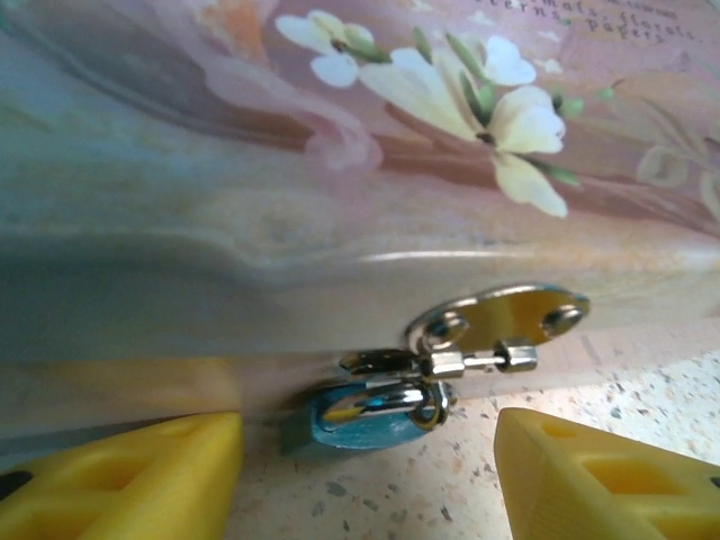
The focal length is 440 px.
Operator: How much distance separates the camera from the bench @ (428, 483)? Round it. Write numbers in words.
Robot: four inches
Operator: please estimate depth for the padlock @ (366, 412)
Round it. Write numbers in words.
Robot: four inches
Operator: The point at (470, 448) — depth? Round it. Write numbers in words.
Robot: five inches
Operator: The point at (482, 408) — depth? Round it. Write numbers in words.
Robot: five inches
Operator: Please report the distance between the lens and the point at (261, 407). Round it. Write numbers in words.
Robot: four inches
